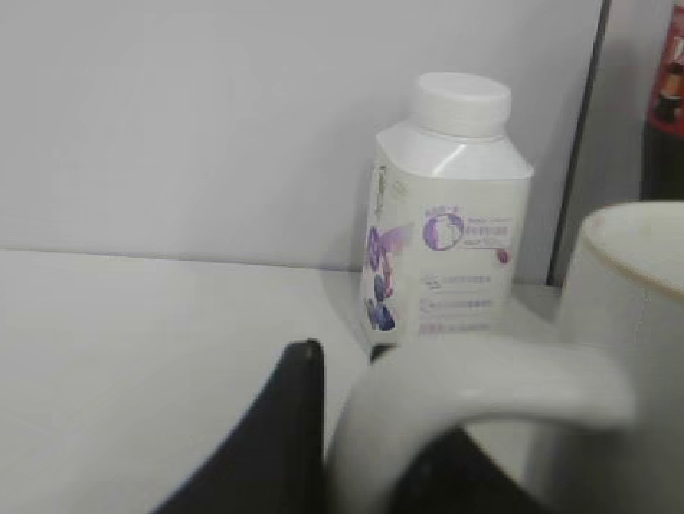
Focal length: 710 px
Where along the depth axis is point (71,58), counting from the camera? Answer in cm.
approx. 33.4 centimeters
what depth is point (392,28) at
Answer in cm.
approx. 32.9 centimeters
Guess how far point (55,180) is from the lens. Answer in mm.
approx. 362 millimeters
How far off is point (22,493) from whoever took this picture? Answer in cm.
approx. 23.7 centimeters
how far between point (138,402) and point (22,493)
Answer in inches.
approx. 2.1 inches
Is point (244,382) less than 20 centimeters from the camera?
no
